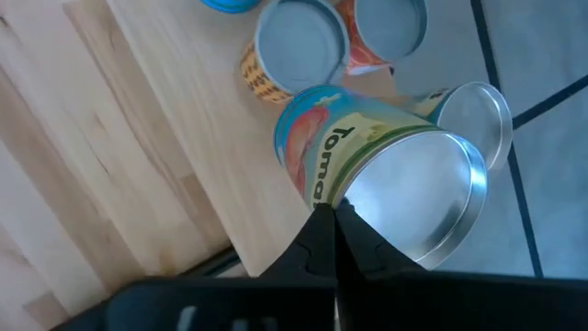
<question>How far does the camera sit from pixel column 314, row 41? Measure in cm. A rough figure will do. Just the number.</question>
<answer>20</answer>
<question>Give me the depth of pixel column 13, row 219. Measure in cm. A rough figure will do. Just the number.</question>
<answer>31</answer>
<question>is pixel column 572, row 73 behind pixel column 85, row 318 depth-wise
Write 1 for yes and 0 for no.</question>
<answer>1</answer>
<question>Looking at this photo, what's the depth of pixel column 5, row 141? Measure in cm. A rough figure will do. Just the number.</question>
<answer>30</answer>
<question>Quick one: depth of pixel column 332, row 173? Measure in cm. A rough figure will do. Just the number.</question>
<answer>11</answer>
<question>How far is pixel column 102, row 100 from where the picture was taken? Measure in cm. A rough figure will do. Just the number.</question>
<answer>33</answer>
